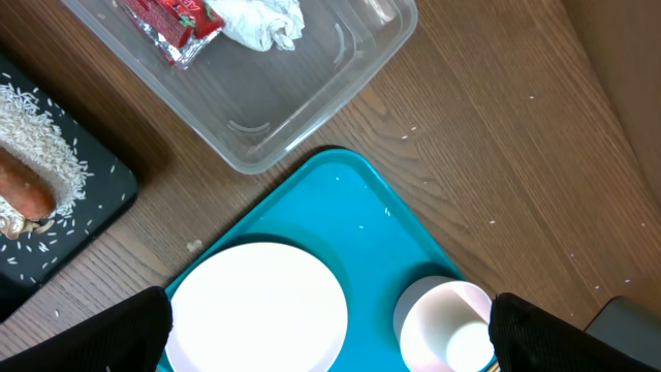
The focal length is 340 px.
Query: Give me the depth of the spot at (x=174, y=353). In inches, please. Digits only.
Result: 13
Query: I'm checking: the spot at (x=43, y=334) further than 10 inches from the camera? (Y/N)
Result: Y
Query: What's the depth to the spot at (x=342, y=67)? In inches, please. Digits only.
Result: 13
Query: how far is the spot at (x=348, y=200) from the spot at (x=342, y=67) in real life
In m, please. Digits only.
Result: 0.14
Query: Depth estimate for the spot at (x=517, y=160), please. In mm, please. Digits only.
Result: 417
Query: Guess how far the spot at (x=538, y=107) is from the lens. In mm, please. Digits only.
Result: 412
